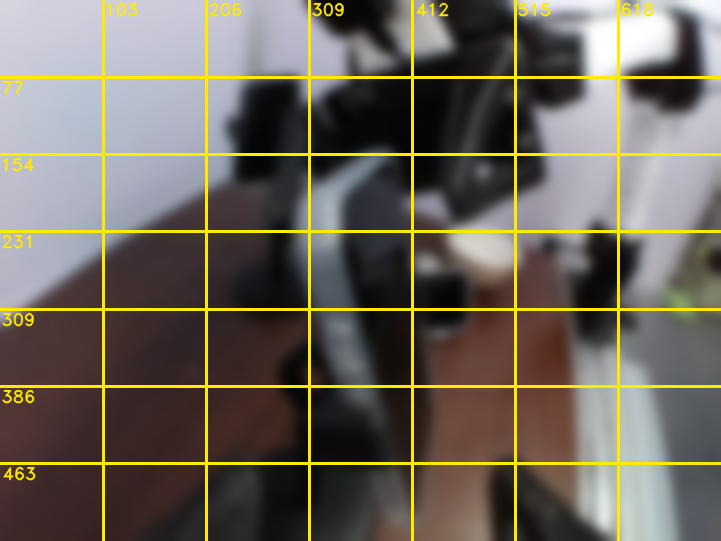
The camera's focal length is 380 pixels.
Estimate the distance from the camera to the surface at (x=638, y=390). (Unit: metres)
0.411
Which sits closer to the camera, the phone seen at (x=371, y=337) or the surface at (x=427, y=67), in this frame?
phone seen at (x=371, y=337)
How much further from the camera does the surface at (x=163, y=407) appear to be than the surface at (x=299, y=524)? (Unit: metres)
0.067
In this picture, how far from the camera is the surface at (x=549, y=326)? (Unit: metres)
0.505
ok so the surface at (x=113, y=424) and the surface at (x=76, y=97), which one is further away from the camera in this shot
surface at (x=76, y=97)
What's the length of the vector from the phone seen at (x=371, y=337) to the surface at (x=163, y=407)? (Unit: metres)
0.314
